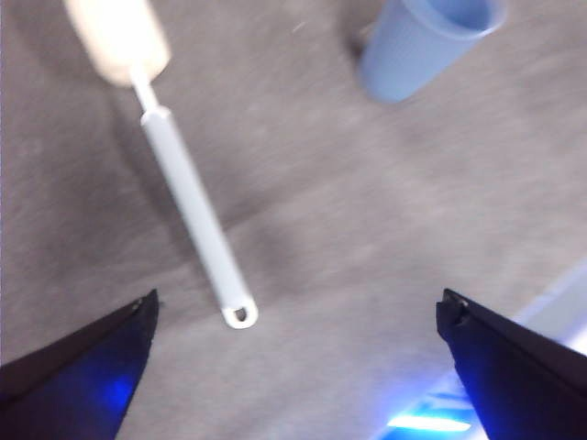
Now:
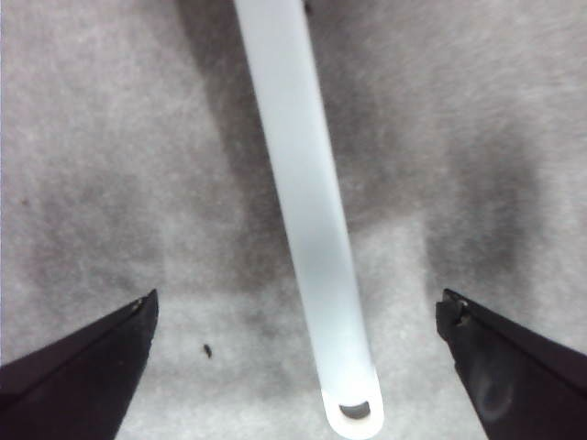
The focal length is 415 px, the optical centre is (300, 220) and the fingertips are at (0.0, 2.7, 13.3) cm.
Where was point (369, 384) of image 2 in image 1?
[243, 295]
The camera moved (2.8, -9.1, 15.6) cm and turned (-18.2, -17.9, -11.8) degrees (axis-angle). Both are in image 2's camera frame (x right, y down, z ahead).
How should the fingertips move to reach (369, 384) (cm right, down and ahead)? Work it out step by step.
In image 1: (243, 295)
Lens distortion: small
Corrected for the turn = (243, 295) rotated by (18.2, 17.9, 11.8) degrees = (374, 162)
Shift in y = 162 - 384 = -222 px
Pixels from centre = 162 - 220 = -58 px
Depth = (focal length × move down - pixels from centre × move ahead) / shift = (415 × (-9.1) - (-58) × 15.6) / (-222) = (-3776.5 - (-904.8)) / (-222) = -2871.7 / (-222) = 12.9 cm
Right of the camera = (x - centre x) × depth / focal length = (369 - 300) × 12.9 / 415 = 2.1 cm
Down from the camera = (y - centre y) × depth / focal length = (384 - 220) × 12.9 / 415 = 5.1 cm
From the fingertips = (right, down, depth) - fingertips = (2.1, 5.1, 12.9) - (0.0, 2.7, 13.3) = (2.1, 2.4, -0.4) cm
Between the fingers? no
